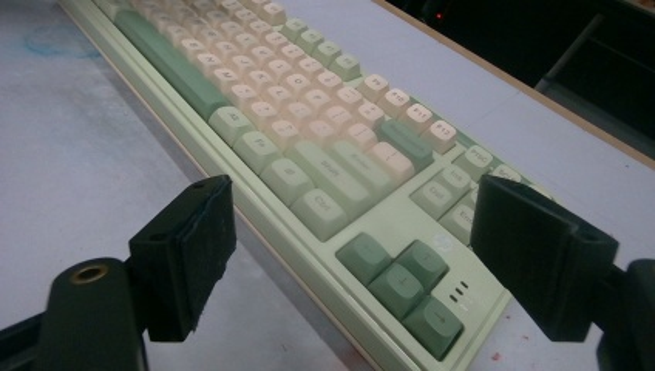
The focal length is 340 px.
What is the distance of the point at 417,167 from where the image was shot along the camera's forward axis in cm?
19.0

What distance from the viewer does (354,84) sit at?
23.8 centimetres

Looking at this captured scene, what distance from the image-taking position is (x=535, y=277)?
0.076 metres

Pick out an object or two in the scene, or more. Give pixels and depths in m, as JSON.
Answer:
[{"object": "arrow keys", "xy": [410, 285], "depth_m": 0.136}]

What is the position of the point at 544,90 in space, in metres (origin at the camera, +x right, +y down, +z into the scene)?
(0.941, -0.410, 1.441)

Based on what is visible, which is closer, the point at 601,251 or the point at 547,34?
the point at 601,251

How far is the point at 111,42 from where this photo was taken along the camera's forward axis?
213 mm

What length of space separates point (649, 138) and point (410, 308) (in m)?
1.686

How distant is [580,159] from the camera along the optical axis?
320 mm

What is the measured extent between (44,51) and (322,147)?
198mm

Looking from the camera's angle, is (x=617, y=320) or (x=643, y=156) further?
(x=643, y=156)

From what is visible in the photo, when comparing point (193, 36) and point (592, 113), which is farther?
point (592, 113)

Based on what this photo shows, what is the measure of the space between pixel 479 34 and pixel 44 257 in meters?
1.903

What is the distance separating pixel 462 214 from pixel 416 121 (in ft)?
0.227

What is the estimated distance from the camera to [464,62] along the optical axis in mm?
411

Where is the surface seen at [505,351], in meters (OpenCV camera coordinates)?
(0.086, 0.080, 0.161)

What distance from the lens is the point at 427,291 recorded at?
5.64 inches

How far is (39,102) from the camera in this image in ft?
0.616
